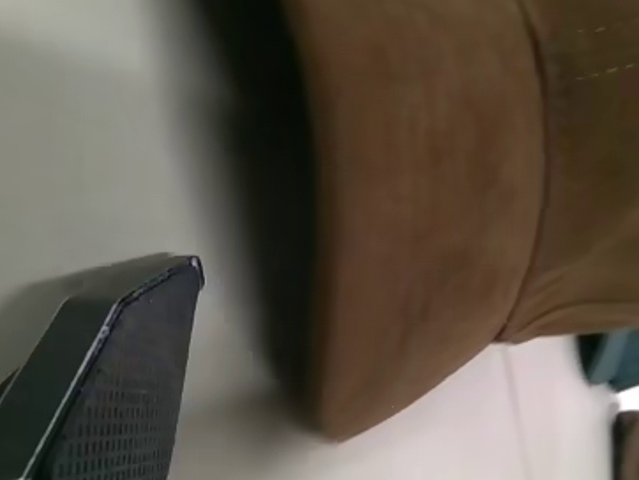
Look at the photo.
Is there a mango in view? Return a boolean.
false
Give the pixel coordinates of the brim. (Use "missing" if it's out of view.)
<389, 255>
